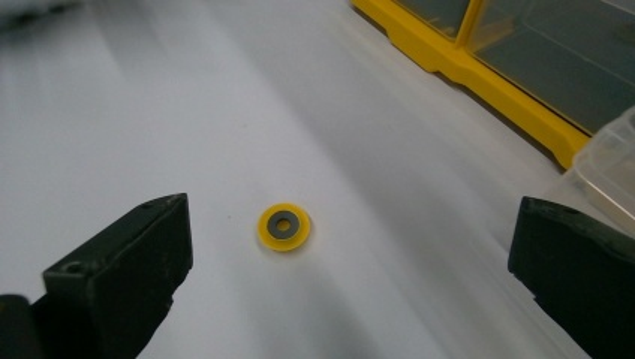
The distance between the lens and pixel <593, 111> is 7 inches.
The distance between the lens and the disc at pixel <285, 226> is 7 inches.
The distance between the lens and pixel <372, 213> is 8 inches.
